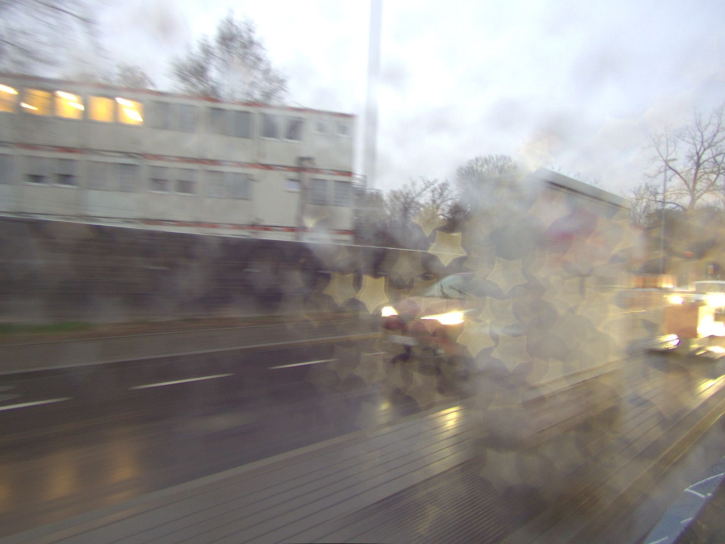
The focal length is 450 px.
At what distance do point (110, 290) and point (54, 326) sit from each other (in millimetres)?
1275

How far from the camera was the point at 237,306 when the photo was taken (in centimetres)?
1164

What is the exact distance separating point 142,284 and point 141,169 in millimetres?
11606

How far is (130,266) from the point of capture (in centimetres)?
978

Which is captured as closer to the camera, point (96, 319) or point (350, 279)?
point (96, 319)

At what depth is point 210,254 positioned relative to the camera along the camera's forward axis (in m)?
11.1

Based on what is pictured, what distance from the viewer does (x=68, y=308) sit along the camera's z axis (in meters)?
8.94

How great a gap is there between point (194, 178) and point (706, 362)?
19.1 meters

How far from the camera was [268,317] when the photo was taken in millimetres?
11841

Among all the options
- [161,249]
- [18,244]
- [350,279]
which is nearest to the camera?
[18,244]

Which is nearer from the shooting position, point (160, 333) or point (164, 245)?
point (160, 333)

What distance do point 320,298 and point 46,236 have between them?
279 inches

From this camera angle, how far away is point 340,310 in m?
13.9

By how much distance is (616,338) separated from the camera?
6.15 metres

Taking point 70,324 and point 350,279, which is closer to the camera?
point 70,324

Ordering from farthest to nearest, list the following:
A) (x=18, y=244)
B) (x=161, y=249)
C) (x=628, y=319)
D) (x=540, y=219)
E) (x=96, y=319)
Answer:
(x=161, y=249) → (x=96, y=319) → (x=18, y=244) → (x=628, y=319) → (x=540, y=219)

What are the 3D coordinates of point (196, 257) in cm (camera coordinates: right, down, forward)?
(-408, -33, 1084)

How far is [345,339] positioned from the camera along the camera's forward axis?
971 centimetres

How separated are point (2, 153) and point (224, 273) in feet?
46.1

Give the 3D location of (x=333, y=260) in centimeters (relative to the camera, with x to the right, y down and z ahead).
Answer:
(-92, -34, 1387)

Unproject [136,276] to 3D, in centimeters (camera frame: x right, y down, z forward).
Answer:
(-509, 10, 987)

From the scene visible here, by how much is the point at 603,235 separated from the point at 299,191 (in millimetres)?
16842

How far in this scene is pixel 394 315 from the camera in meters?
7.38
